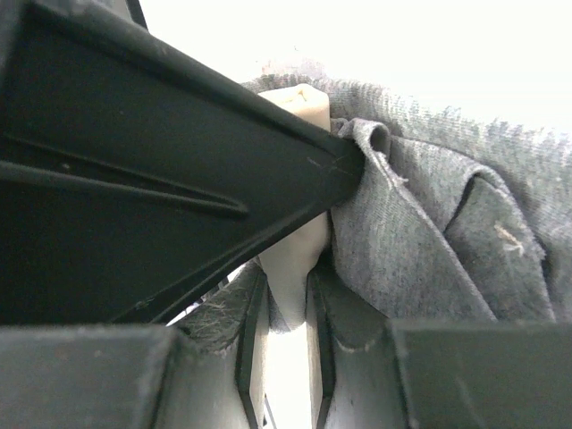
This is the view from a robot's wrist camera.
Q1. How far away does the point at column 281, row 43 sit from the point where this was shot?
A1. About 122 mm.

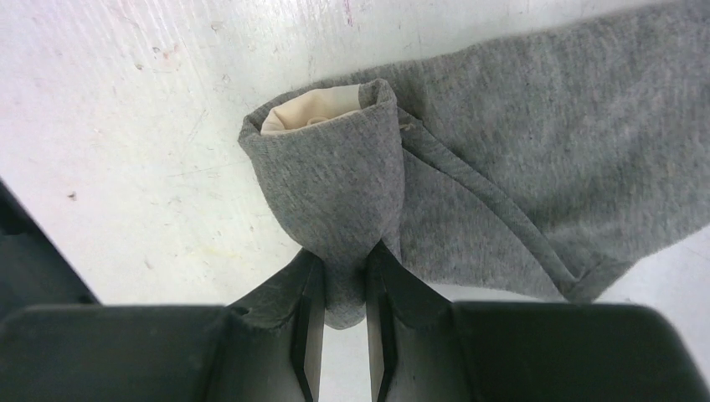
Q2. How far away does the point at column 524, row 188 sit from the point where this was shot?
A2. About 128 mm.

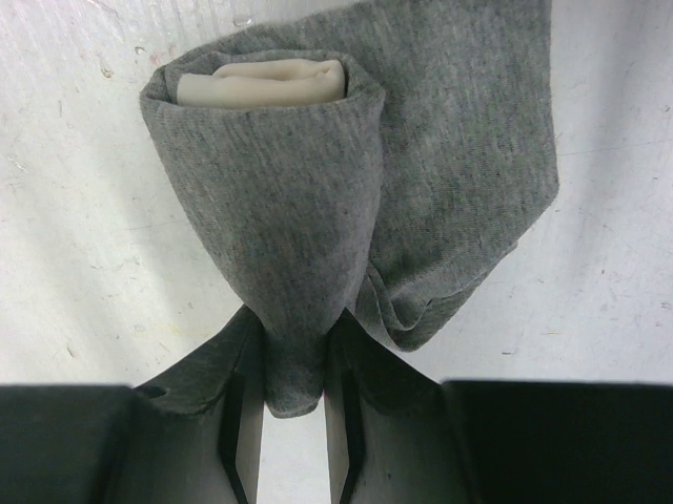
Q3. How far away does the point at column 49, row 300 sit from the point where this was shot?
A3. About 155 mm.

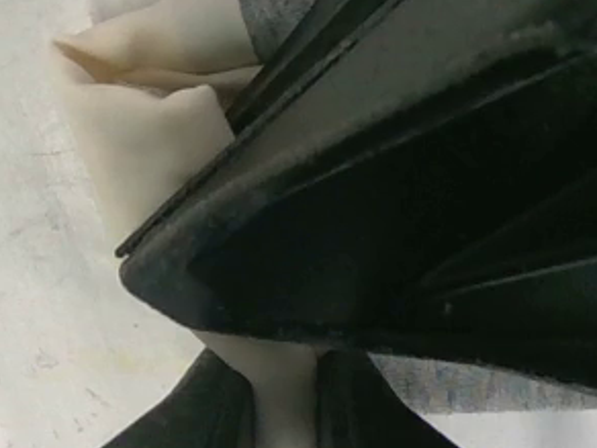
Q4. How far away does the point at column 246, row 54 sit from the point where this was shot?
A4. About 118 mm.

